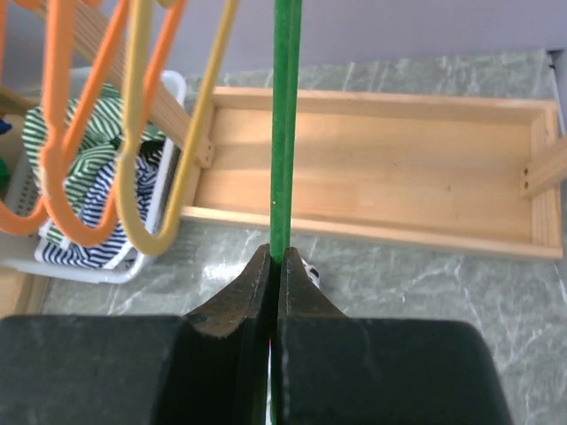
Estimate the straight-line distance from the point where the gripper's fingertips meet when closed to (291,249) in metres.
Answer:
0.01

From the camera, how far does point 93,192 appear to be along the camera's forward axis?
1.616 feet

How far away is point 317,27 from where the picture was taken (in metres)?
0.57

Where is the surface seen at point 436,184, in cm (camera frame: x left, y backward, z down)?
(-23.3, -55.2, -4.2)

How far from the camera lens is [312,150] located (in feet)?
1.97

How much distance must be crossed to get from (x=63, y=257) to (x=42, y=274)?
43mm

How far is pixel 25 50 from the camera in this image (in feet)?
2.13

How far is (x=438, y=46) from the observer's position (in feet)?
1.97

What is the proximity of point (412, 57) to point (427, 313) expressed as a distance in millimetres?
446

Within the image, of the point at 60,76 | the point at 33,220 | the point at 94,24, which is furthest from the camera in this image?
the point at 94,24

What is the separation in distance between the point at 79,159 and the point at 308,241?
0.36m

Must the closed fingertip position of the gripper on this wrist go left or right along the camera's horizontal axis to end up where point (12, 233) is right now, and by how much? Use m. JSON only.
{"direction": "left", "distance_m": 0.182}

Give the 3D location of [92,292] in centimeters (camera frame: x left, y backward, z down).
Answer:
(34.5, -60.2, 14.3)

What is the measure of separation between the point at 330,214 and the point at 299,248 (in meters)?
0.07

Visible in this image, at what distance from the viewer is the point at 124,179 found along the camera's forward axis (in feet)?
0.59

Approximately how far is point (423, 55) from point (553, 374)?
538 mm

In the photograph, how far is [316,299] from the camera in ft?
0.29

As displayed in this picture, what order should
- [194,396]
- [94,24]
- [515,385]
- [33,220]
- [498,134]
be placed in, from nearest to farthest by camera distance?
[194,396]
[33,220]
[94,24]
[515,385]
[498,134]

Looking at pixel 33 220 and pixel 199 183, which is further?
pixel 199 183

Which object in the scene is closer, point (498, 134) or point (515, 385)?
point (515, 385)

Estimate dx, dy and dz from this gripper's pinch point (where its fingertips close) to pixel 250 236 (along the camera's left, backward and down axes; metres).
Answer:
(0.062, -0.434, 0.025)

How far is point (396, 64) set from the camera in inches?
24.68

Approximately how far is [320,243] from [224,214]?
159 mm

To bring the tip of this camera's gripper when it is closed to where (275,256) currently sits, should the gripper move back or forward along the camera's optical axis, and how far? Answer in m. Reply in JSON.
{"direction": "back", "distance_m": 0.023}

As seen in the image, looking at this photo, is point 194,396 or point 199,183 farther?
point 199,183

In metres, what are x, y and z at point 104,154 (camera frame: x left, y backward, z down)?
(0.268, -0.499, -0.082)

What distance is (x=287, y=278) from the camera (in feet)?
0.34
